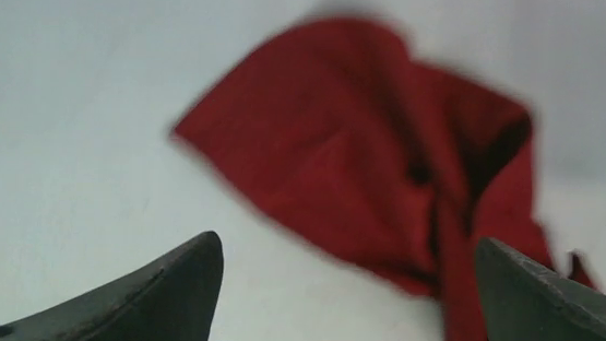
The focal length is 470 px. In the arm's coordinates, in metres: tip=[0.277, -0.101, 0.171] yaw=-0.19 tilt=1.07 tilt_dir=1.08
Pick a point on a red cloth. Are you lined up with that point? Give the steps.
Red cloth: at (371, 148)
Spot straight below the gripper: (226, 247)
Gap right in the image: about 0.080 m
Gap up in the image: about 0.061 m
Image right, in the arm's axes = (cos(yaw), sin(yaw)) = (cos(-0.19), sin(-0.19)) = (0.982, -0.189)
Image up, in the arm's axes = (-sin(yaw), cos(yaw)) = (0.189, 0.982)
Move = gap right * image right + gap up * image up = 0.080 * (0.982, -0.189) + 0.061 * (0.189, 0.982) = (0.090, 0.045) m
New position = tip + move = (0.277, -0.101) + (0.090, 0.045) = (0.367, -0.056) m
Length of the move = sqrt(0.090^2 + 0.045^2) = 0.101 m
Lined up (within 0.02 m)? 0.101 >= 0.02, so no
